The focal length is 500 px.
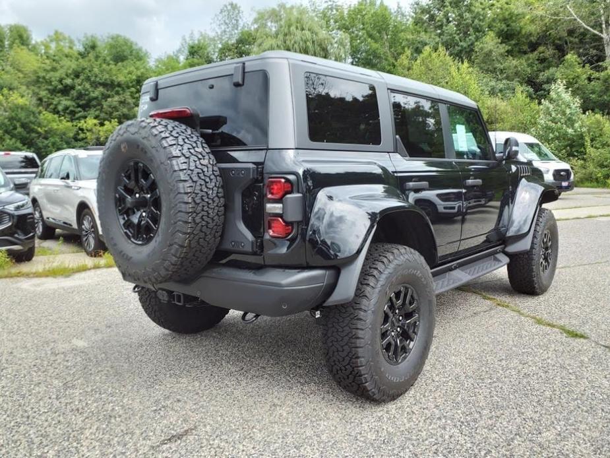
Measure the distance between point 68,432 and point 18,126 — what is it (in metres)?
23.2

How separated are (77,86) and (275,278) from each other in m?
29.7

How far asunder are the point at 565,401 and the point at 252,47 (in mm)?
40761

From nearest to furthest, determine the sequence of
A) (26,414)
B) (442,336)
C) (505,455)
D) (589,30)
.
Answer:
1. (505,455)
2. (26,414)
3. (442,336)
4. (589,30)

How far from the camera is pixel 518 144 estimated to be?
177 inches

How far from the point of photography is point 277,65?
269 centimetres

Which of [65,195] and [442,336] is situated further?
[65,195]

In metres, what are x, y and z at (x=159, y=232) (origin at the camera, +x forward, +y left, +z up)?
(2.56, 0.74, -0.02)

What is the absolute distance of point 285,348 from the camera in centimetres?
364

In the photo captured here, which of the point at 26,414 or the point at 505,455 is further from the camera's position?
the point at 26,414

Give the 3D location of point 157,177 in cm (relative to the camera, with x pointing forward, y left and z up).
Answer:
(253, 74, 26)

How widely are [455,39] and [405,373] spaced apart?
4251 centimetres

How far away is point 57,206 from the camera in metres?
8.50

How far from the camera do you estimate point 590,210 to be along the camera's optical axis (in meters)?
11.8

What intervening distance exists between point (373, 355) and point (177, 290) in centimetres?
117

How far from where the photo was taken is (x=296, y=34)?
35.1 m

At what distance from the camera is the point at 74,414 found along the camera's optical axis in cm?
270

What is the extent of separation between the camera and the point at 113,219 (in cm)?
287

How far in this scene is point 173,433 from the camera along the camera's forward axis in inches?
98.4

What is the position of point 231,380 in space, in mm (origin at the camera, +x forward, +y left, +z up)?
(3107, 456, -934)

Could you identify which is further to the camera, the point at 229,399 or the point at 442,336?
the point at 442,336

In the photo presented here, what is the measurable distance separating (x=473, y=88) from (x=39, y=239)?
21498 mm

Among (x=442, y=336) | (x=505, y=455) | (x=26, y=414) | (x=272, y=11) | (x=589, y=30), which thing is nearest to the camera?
(x=505, y=455)
